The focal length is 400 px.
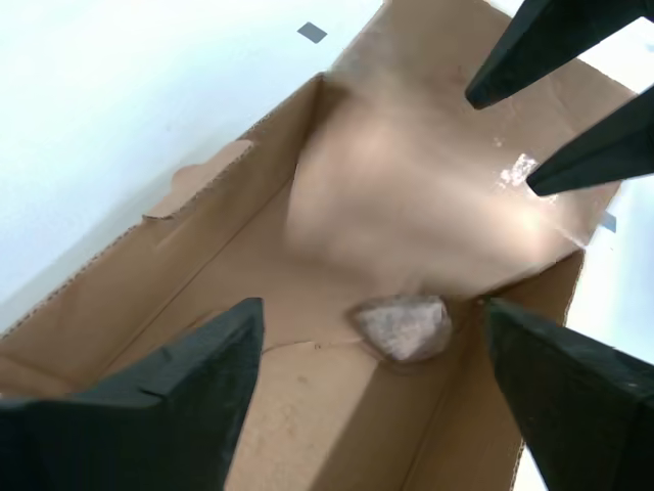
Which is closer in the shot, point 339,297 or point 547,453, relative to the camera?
point 547,453

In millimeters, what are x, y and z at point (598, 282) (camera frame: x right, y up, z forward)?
(254, -32, 383)

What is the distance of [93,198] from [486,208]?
0.27 meters

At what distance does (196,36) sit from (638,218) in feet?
1.65

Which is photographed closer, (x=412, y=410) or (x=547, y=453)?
(x=547, y=453)

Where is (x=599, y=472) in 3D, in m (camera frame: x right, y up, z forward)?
(0.044, -0.037, 0.066)

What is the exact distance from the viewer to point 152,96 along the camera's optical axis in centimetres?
33.9

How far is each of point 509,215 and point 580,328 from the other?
0.577 ft

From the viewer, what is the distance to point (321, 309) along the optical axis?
290mm

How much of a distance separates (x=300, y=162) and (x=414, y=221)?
0.339 ft

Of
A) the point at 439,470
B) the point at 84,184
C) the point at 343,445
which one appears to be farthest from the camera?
the point at 84,184

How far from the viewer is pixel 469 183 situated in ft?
0.81

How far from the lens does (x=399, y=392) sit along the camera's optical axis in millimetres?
278

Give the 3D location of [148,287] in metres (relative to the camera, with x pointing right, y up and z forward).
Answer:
(-0.106, -0.022, 0.228)

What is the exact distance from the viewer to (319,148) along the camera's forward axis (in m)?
0.30

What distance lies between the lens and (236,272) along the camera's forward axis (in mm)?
288

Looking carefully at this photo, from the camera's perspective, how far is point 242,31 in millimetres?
403

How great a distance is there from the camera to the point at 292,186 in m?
0.33

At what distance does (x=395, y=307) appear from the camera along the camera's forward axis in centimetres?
29.3

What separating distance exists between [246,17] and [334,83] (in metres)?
0.23

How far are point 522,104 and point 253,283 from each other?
0.20 m

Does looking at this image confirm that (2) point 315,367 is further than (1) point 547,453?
Yes

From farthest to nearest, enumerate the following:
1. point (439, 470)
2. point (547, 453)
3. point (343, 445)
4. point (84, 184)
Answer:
point (84, 184)
point (343, 445)
point (439, 470)
point (547, 453)
